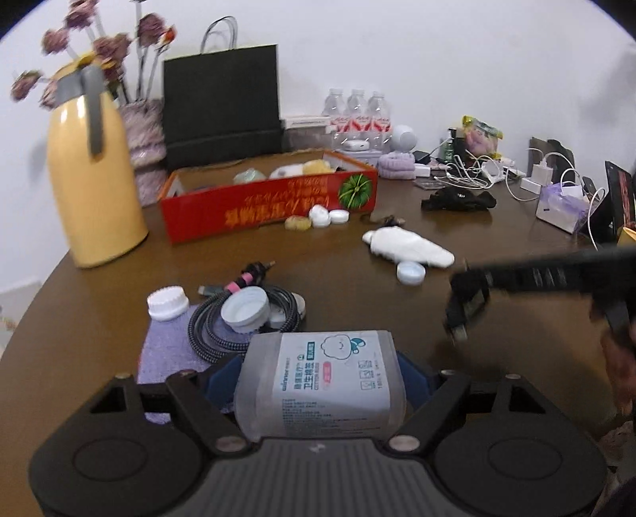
Are the camera and pixel [496, 310] more than 0.6 m apart?
Nope.
How far apart, point to point, are pixel [497, 257] and pixel [496, 310]? I need it in metres. Reply in plain English.
The 3D distance between pixel [497, 257] and pixel [496, 310] comes to 0.122 m.
Checking: how far is pixel [376, 457] from my camera right now? I need it in metres. Reply in plain English.
The scene depth at pixel [376, 457] is 0.055 m.
Compared to pixel [414, 200], how much farther from the lens is pixel [453, 145]? I need it in metres. Reply in plain English.
Compared with pixel [414, 200], pixel [453, 145] is farther from the lens by 0.255 m.
What depth would a depth sensor at the camera report for pixel [439, 168]? I need it in metres. Reply in plain English.
The image puts pixel [439, 168] at a depth of 0.766 m.
